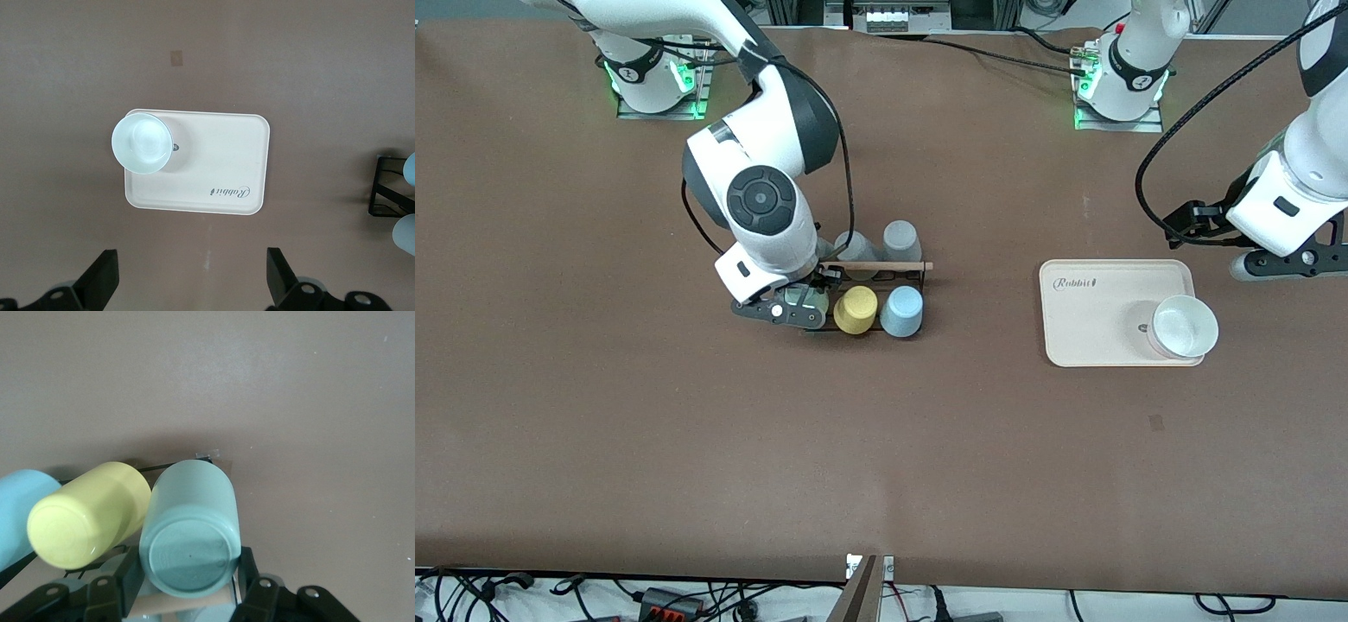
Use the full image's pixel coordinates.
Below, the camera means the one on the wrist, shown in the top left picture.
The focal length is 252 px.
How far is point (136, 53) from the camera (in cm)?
50.6
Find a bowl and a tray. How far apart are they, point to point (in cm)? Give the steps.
Bowl: at (141, 142), depth ≈ 52.9 cm
Tray: at (220, 162), depth ≈ 54.5 cm
Offset across the image ≈ 17.2 cm
Depth offset = 54.5 - 52.9 = 1.6 cm
Distance = √(offset across the image² + depth offset²) = √(17.2² + 1.6²) = 17.3 cm
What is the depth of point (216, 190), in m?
0.558
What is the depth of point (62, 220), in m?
0.594
